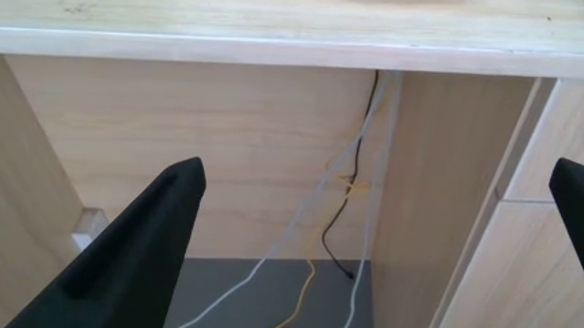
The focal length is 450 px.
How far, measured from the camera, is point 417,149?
647mm

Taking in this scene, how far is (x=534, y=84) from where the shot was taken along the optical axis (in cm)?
31.2

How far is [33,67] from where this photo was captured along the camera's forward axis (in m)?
0.833

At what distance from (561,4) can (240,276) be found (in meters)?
0.966

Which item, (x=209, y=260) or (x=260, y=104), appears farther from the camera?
(x=209, y=260)

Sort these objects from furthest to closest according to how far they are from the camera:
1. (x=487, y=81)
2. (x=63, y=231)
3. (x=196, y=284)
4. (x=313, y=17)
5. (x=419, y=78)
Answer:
(x=196, y=284), (x=63, y=231), (x=419, y=78), (x=487, y=81), (x=313, y=17)

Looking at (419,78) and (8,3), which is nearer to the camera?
(8,3)

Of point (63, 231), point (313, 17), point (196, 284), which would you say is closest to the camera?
point (313, 17)

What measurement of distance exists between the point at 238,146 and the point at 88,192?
15.00 inches

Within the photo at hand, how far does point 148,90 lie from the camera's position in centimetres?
85.2

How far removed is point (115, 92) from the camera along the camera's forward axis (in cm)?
86.0

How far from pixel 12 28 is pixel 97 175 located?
742 millimetres

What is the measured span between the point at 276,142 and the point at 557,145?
2.041ft

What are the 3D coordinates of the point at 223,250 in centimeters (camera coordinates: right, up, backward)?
(-18.0, -22.8, -117.7)

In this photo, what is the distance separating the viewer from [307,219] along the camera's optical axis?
1.062 metres

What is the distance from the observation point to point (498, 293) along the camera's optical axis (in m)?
0.458

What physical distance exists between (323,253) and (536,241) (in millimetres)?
784

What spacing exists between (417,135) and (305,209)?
0.444 m

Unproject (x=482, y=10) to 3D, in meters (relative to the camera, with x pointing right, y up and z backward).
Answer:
(0.135, 0.110, -0.313)

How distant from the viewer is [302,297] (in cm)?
108.9

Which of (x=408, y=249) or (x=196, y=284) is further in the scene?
(x=196, y=284)

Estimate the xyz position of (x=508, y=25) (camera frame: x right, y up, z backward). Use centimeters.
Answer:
(14.9, 9.7, -30.1)

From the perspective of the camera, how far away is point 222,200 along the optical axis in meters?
1.040
